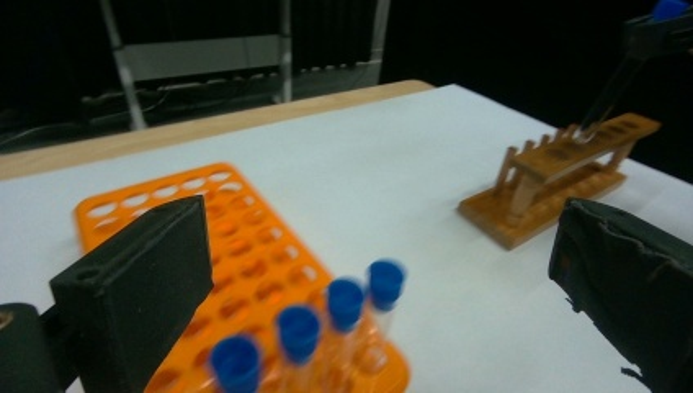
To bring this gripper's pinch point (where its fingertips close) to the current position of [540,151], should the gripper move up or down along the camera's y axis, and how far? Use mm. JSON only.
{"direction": "up", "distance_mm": 49}

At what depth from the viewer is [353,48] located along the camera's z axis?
265.8cm

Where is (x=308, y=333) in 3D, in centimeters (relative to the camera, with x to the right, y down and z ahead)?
(-1.3, 4.7, 12.2)

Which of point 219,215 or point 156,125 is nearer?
point 219,215

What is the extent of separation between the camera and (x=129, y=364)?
0.061 m

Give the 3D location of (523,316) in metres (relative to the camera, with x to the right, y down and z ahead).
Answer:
(0.139, 0.094, 0.277)

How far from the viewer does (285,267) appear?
233mm

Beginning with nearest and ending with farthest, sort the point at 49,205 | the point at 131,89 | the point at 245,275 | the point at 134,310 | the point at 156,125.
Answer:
1. the point at 134,310
2. the point at 245,275
3. the point at 49,205
4. the point at 131,89
5. the point at 156,125

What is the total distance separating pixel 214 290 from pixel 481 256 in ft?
0.765

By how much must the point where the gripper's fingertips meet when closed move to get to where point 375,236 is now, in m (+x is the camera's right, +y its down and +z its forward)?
(0.017, 0.030, 0.223)

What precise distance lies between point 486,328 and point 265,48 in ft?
6.126

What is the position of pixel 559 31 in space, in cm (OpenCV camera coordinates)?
(59.5, -46.1, 98.3)

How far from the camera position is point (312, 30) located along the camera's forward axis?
2.369 m

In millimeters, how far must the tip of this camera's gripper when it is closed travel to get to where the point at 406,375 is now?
112

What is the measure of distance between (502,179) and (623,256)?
0.325 meters

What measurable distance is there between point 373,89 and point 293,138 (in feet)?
0.966

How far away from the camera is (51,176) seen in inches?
14.30

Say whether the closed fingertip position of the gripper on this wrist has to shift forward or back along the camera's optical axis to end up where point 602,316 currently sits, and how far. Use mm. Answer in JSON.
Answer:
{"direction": "back", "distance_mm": 41}

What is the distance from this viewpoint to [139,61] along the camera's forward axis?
5.053ft

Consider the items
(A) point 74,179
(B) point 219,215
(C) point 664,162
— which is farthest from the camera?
(C) point 664,162

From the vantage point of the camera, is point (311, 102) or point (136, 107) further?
point (136, 107)

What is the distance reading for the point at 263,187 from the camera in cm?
38.1

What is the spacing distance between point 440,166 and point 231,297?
0.320 m

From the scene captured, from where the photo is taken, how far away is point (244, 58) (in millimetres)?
1803

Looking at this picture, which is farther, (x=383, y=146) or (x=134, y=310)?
(x=383, y=146)

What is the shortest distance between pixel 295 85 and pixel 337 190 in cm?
211.3

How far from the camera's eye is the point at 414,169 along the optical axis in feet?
1.443
